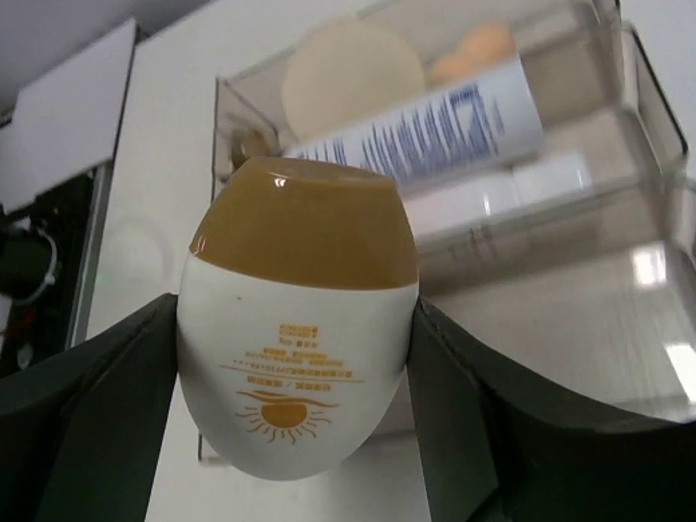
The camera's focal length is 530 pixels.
In this image, the depth of the spot at pixel (482, 4) is roughly 30.8 centimetres.
In the comparison between the spot at pixel (153, 280) and the spot at pixel (158, 483), the closer to the camera is the spot at pixel (158, 483).
The scene depth at the spot at pixel (443, 279) is 27.6 centimetres.
Depth-wise, the spot at pixel (564, 190) exceeds the spot at pixel (147, 316) by 10.8 centimetres.
The picture puts the spot at pixel (345, 224) at a depth of 11.9 centimetres.
